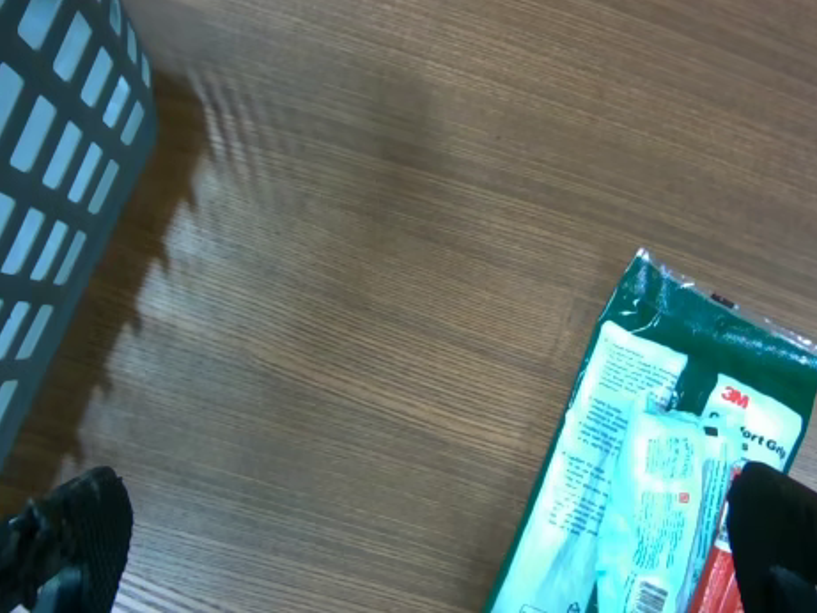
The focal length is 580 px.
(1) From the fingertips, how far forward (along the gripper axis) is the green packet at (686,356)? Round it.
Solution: Approx. 8 inches.
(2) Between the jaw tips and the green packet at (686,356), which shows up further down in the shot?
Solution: The jaw tips are further down in the shot.
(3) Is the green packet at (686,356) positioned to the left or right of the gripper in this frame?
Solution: My answer: right.
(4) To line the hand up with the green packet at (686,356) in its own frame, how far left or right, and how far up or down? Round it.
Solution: Move the gripper 6 inches to the right and 4 inches down.
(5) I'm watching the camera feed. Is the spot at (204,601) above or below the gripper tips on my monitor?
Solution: In the frame, the spot at (204,601) is below the gripper tips.
